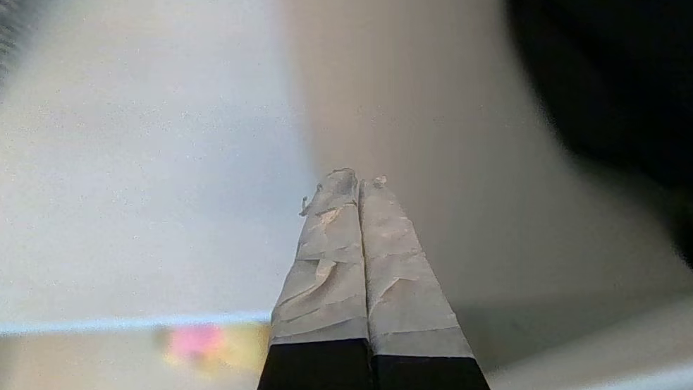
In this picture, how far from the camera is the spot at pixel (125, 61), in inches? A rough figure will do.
16 in.
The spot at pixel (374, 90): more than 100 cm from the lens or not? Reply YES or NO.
NO.
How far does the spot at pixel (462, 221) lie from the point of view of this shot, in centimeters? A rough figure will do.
43 cm.
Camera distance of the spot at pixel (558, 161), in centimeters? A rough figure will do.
52 cm.
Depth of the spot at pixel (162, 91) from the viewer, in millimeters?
410 mm.
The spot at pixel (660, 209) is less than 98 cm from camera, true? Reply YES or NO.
YES.
